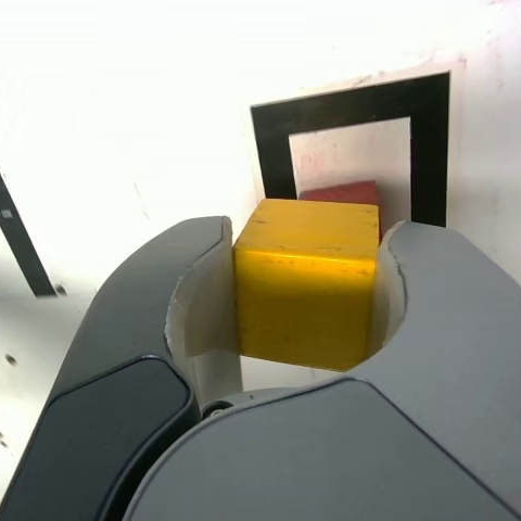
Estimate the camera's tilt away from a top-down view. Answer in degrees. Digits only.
30
